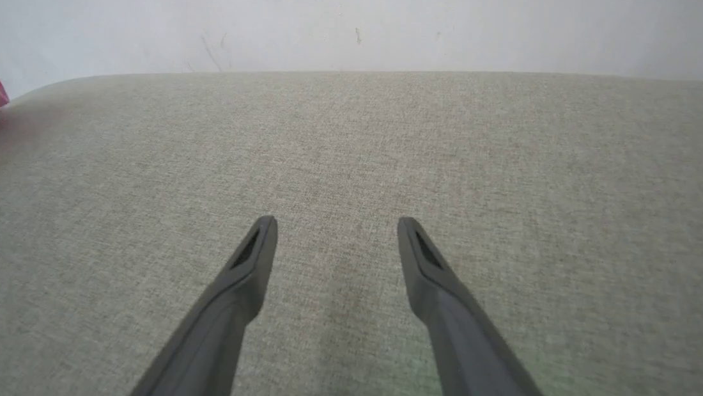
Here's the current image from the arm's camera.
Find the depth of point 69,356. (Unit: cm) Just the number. 11.8
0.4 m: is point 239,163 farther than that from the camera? Nope.
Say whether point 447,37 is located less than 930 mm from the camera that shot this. Yep.
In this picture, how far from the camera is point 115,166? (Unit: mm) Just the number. 206
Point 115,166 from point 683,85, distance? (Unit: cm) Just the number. 41.9
